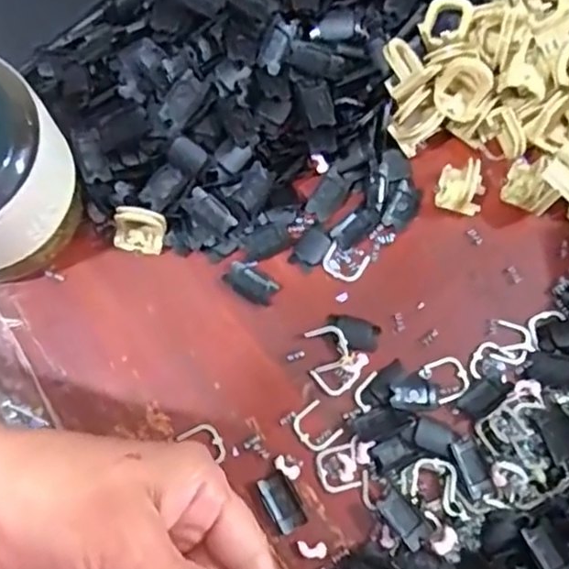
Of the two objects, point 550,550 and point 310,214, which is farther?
point 310,214

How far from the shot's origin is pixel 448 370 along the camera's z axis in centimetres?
28.8

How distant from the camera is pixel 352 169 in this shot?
0.303m

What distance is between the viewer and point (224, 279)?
29.6 centimetres

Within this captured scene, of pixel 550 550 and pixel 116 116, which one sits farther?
pixel 116 116

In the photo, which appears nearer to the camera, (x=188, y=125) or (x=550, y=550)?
(x=550, y=550)

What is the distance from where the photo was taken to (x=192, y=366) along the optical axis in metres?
0.289

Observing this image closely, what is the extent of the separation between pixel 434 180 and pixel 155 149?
5.13 inches

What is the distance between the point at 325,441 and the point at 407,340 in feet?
0.190

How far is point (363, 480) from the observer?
0.277 m

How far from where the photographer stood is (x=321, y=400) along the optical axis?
0.933 ft

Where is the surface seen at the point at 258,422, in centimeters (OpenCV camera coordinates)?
(-1.1, 6.0, 28.2)

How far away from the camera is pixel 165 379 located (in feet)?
0.940

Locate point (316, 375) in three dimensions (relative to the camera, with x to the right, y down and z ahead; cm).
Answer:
(1.4, 4.0, 28.7)

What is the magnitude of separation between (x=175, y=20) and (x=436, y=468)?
223mm

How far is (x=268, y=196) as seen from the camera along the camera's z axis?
0.296m

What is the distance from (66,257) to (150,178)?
0.053 metres

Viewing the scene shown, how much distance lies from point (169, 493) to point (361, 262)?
134 millimetres

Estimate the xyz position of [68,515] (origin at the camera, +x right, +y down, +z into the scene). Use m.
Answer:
(-0.066, 0.070, 0.200)

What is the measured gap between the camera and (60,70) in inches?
11.73

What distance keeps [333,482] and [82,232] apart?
0.515 ft
